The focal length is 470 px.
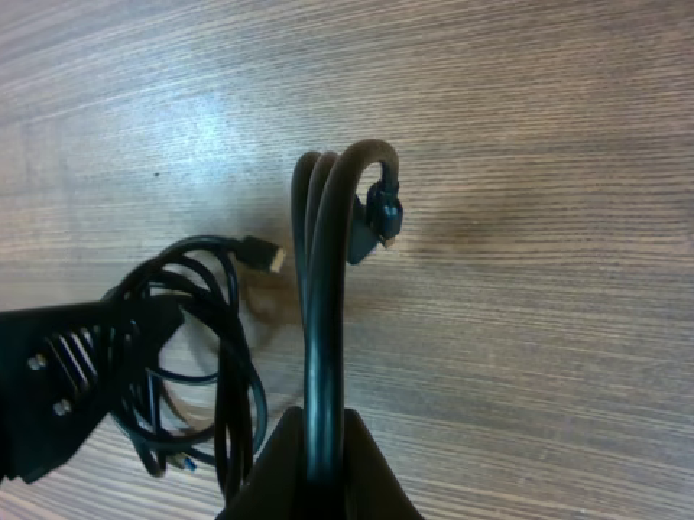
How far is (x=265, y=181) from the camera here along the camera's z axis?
0.877ft

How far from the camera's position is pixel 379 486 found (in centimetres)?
6.2

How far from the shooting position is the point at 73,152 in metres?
0.32

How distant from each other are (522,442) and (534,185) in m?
0.12

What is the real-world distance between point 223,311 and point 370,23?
0.561 ft

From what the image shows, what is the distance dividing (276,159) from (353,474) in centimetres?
22.0

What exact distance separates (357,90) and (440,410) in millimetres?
172

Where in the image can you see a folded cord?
[323, 289]

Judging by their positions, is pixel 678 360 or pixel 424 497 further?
pixel 424 497

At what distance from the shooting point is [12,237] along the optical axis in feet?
1.15

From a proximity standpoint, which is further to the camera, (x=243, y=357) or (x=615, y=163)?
(x=243, y=357)

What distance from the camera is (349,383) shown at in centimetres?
26.4

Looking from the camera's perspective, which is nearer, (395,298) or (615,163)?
(615,163)

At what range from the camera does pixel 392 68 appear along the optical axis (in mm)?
235

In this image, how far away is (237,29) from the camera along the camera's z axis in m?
0.26

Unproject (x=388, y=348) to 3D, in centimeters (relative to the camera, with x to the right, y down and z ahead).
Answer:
(2.2, 4.8, 25.3)

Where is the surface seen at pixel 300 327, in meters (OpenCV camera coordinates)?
(-0.027, 0.039, 0.270)

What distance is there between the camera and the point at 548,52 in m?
0.21
